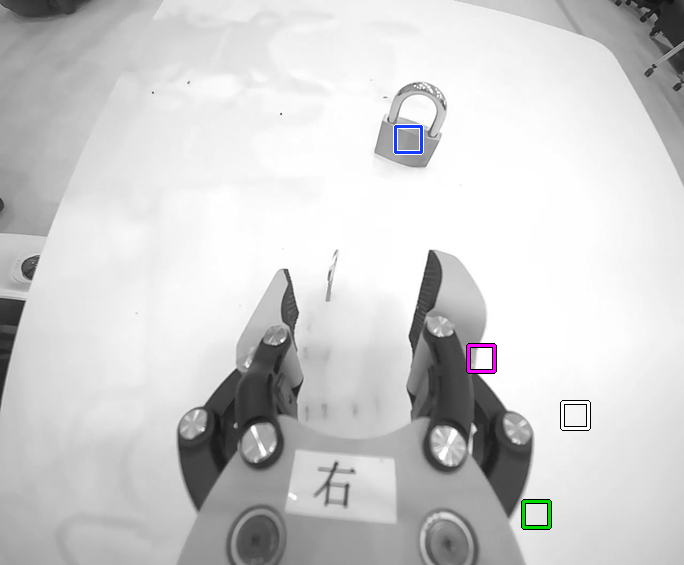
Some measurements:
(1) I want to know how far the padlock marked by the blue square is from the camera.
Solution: It's 7.5 in away.
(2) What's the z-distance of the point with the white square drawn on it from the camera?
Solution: Depth: 6.0 in.
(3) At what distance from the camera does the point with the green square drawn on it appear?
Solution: That's 5.2 in.
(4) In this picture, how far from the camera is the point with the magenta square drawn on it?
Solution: 6.4 in from the camera.
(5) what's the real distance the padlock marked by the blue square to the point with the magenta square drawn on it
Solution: Straight line: 6.5 in.
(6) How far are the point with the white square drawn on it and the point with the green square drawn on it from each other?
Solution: Approximately 2.6 in.
